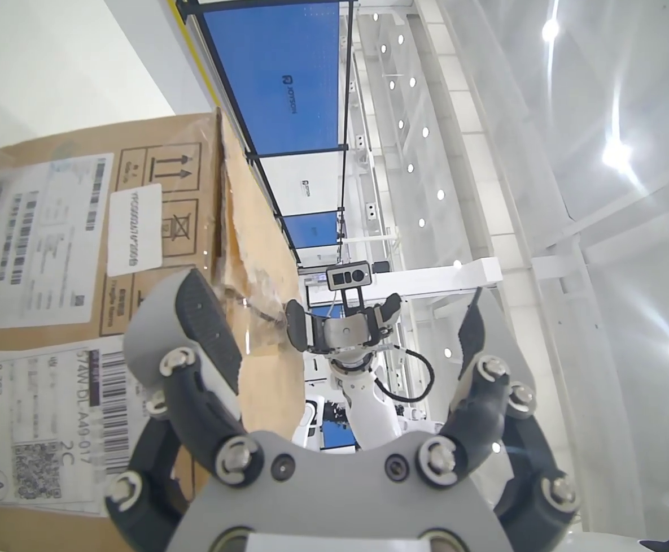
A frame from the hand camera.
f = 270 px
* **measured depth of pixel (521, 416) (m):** 0.07
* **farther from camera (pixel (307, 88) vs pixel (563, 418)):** pixel (563, 418)
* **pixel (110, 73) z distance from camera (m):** 0.28
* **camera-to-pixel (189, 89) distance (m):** 1.79
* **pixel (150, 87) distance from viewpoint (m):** 0.36
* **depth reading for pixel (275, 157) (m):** 3.04
